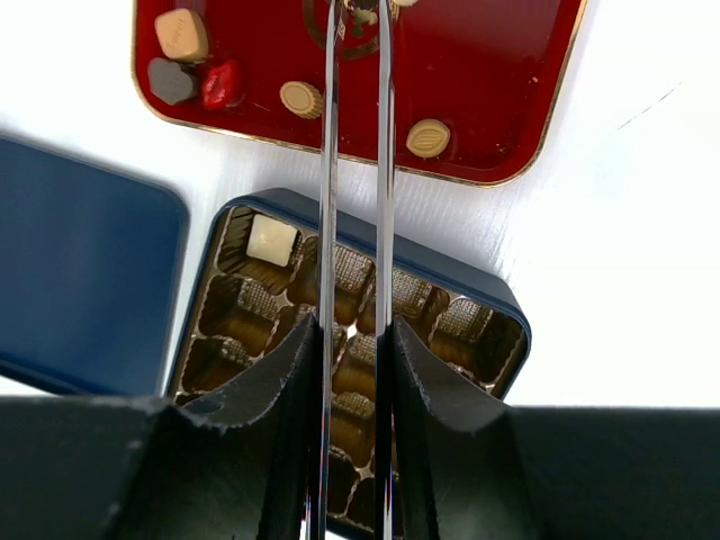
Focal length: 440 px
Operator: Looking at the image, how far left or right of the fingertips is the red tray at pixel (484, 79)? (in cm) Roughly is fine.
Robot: That's 7 cm to the right.
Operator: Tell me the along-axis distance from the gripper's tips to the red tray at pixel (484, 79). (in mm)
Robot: Around 160 mm forward.
